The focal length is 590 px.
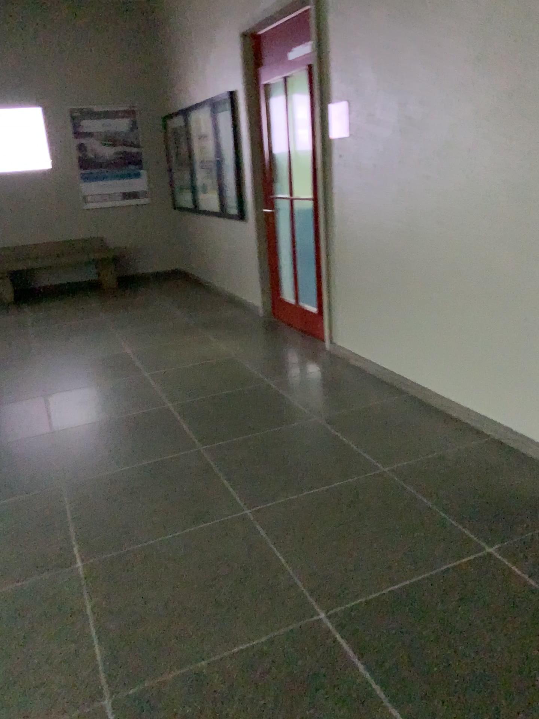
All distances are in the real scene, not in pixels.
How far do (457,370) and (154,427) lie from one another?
171 cm

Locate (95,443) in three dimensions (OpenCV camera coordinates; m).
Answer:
(-0.94, 0.50, 3.24)

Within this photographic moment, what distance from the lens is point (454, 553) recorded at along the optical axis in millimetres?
2139

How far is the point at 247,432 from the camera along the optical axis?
3242 mm

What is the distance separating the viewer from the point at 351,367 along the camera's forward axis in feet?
13.3

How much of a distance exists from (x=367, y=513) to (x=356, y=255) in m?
1.97

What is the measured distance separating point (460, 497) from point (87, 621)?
152cm

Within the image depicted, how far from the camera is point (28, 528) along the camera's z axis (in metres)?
2.52

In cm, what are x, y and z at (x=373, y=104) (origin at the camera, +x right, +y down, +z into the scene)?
(61, -143, 341)

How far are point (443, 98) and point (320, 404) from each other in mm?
1757

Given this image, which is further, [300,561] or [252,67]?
[252,67]

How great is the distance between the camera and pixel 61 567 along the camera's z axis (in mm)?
2254

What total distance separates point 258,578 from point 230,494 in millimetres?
596

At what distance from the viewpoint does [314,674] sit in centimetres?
169

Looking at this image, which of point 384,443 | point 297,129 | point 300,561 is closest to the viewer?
point 300,561

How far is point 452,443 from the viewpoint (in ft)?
9.66

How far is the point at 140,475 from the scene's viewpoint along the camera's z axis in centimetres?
288

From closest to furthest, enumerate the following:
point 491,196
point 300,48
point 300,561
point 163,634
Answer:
point 163,634 → point 300,561 → point 491,196 → point 300,48

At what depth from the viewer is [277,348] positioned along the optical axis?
4629mm

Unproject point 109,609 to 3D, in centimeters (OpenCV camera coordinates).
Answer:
(-54, 87, 201)

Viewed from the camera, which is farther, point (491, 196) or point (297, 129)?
point (297, 129)

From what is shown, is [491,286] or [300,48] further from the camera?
[300,48]

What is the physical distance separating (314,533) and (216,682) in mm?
750
